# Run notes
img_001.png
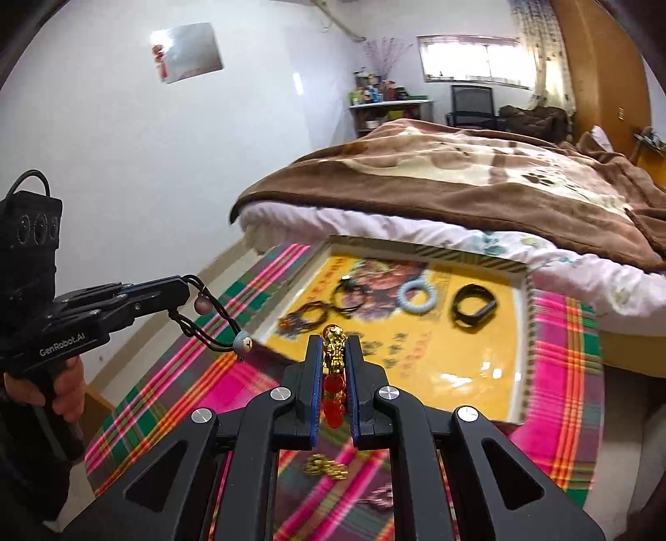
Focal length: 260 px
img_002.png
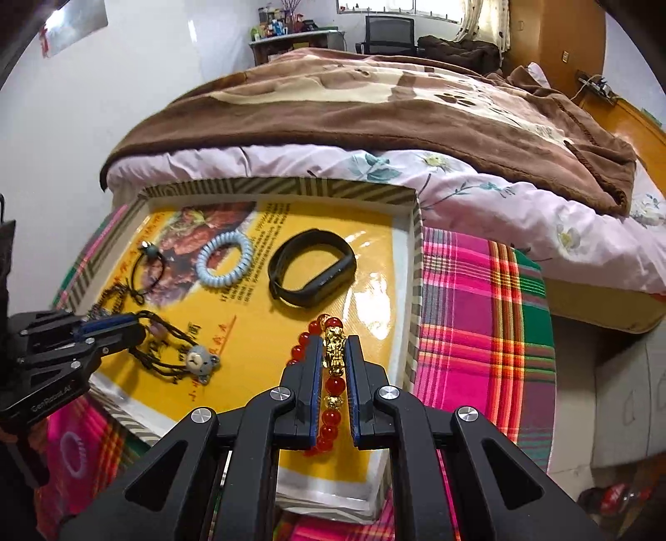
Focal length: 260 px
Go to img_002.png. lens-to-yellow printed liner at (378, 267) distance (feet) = 0.6
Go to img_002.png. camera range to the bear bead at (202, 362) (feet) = 0.5
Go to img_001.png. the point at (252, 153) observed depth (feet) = 4.8
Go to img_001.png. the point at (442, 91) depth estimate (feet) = 6.1
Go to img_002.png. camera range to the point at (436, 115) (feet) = 1.6
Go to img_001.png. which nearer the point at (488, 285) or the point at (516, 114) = point at (488, 285)
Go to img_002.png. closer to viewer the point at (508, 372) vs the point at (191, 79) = point at (508, 372)
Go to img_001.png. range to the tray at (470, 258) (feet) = 1.1
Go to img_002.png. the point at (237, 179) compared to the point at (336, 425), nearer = point at (336, 425)
